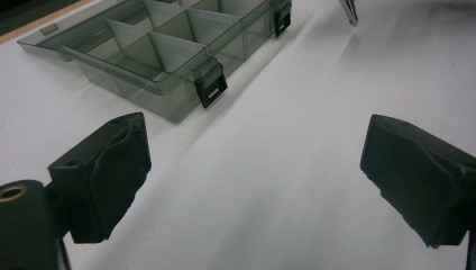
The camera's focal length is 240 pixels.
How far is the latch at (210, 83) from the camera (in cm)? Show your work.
Real span ≈ 3.0 cm
Edge pixels: (205, 62), (214, 100)
Span in the image = √((214 − 205)² + (100 − 62)²) = 39 px
Distance = focal length × real span ÷ span in the image = 240 × 3.0 ÷ 39 = 18.5 cm
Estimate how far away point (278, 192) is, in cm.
14.2
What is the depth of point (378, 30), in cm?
24.4
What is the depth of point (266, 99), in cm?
19.6
